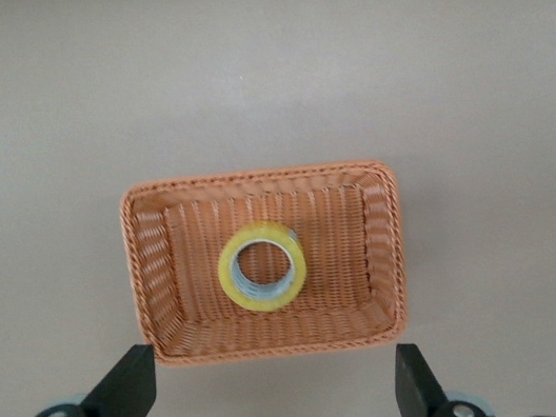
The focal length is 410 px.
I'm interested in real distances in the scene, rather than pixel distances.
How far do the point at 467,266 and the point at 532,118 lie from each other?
226 millimetres

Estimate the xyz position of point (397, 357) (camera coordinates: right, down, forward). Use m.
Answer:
(0.042, 0.052, 0.142)

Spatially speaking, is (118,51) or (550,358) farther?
(550,358)

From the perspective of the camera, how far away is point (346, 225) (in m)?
0.564

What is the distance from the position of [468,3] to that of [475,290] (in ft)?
1.302

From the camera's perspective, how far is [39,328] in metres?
0.603

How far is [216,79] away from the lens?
547 millimetres

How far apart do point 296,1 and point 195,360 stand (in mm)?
483

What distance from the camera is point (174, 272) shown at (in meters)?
0.581

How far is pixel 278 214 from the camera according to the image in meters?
0.565

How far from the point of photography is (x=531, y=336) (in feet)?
1.904

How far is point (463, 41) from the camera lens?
0.528 meters

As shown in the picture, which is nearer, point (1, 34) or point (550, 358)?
point (1, 34)

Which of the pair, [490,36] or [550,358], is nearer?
[490,36]

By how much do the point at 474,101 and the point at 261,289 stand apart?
15.28 inches

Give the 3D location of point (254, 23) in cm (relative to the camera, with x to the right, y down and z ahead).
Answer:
(-3.1, -24.4, 53.5)

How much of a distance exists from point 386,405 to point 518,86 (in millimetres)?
494

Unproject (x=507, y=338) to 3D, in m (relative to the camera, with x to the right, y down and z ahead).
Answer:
(0.337, 0.192, 0.582)

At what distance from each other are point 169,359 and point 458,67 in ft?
1.776

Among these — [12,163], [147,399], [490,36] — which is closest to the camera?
[147,399]

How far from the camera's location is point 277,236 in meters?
0.517

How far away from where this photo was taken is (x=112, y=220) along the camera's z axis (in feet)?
1.898

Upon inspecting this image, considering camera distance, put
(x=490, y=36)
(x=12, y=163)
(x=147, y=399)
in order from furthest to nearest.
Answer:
1. (x=12, y=163)
2. (x=490, y=36)
3. (x=147, y=399)
